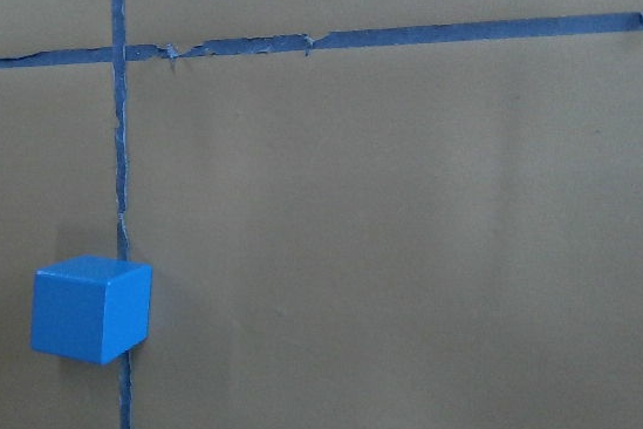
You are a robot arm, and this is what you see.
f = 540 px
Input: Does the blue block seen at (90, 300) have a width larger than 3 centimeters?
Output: Yes
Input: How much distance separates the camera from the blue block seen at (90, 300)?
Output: About 30.7 centimeters from the camera.
